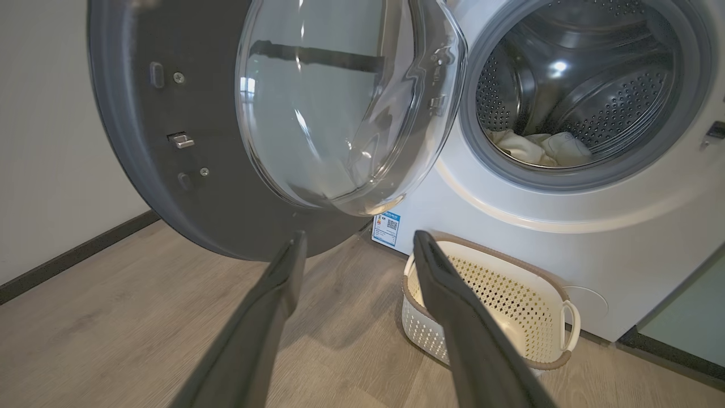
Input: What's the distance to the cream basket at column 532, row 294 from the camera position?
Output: Approximately 56.6 centimeters.
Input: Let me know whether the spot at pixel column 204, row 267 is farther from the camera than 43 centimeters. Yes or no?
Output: Yes.
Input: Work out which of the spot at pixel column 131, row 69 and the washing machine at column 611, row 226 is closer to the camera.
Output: The spot at pixel column 131, row 69.
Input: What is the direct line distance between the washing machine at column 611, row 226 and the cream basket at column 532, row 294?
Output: Approximately 20.2 centimeters.
